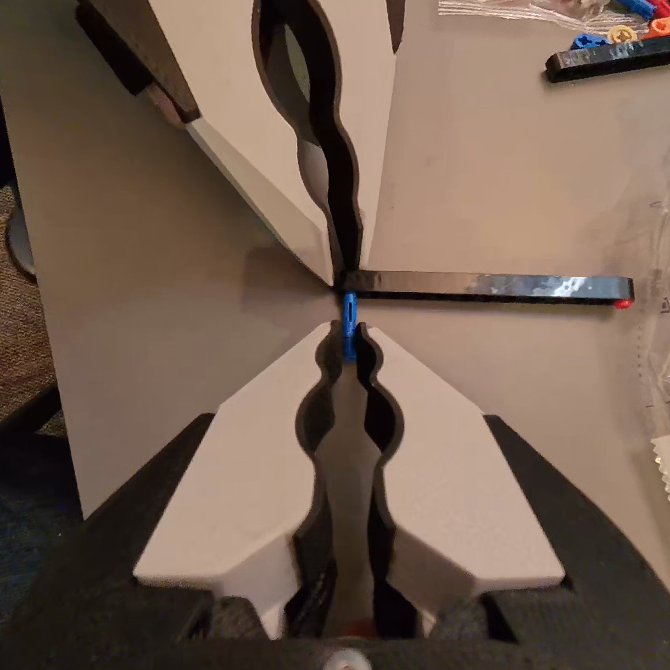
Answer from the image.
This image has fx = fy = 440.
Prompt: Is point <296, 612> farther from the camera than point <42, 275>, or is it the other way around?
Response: point <42, 275>

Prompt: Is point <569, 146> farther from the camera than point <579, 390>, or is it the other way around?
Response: point <569, 146>

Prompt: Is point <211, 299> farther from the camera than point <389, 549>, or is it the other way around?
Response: point <211, 299>

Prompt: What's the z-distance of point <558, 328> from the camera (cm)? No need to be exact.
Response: 16

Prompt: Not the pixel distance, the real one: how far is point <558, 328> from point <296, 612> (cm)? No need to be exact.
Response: 13

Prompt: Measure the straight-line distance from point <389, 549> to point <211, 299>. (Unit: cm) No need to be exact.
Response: 12

